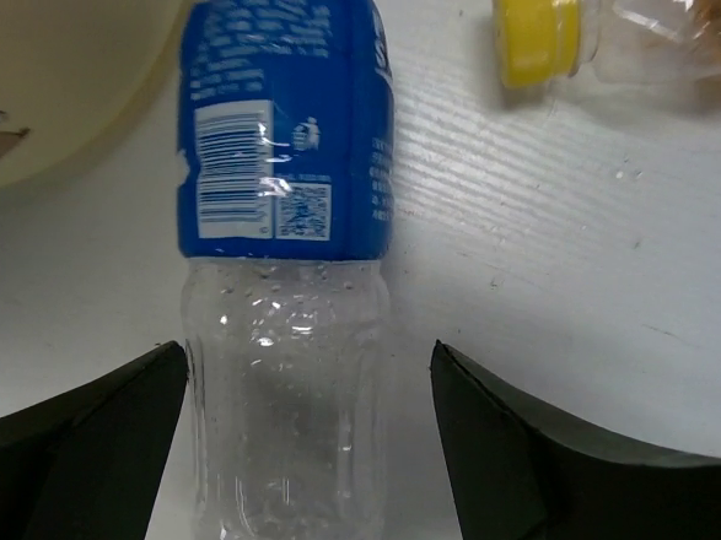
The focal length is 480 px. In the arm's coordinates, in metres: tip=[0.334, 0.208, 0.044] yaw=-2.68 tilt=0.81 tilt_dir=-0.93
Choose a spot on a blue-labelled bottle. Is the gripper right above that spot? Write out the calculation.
Blue-labelled bottle: at (285, 201)
Spot straight below the gripper: (326, 338)
Gap right in the image ≈ 0.000 m
Gap up in the image ≈ 0.043 m
Image right, in the arm's axes = (cos(yaw), sin(yaw)) = (cos(-2.68), sin(-2.68)) = (-0.895, -0.445)
Image up, in the arm's axes = (-sin(yaw), cos(yaw)) = (0.445, -0.895)
Move = gap right × image right + gap up × image up = 0.000 × (-0.895, -0.445) + 0.043 × (0.445, -0.895) = (0.019, -0.038) m
Target = tip + move = (0.334, 0.208) + (0.019, -0.038) = (0.353, 0.170) m
Distance to move = √(0.019² + (-0.038)²) = 0.042 m
Lined up (within 0.02 m)? 0.042 ≥ 0.02, so no
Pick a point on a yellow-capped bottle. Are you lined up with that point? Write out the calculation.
Yellow-capped bottle: at (638, 42)
Spot straight below the gripper: (326, 338)
Gap right in the image ≈ 0.093 m
Gap up in the image ≈ 0.093 m
Image right, in the arm's axes = (cos(yaw), sin(yaw)) = (cos(-2.68), sin(-2.68)) = (-0.895, -0.445)
Image up, in the arm's axes = (-sin(yaw), cos(yaw)) = (0.445, -0.895)
Move = gap right × image right + gap up × image up = 0.093 × (-0.895, -0.445) + 0.093 × (0.445, -0.895) = (-0.042, -0.125) m
Target = tip + move = (0.334, 0.208) + (-0.042, -0.125) = (0.292, 0.083) m
Distance to move = √((-0.042)² + (-0.125)²) = 0.132 m
Lined up (within 0.02 m)? 0.132 ≥ 0.02, so no
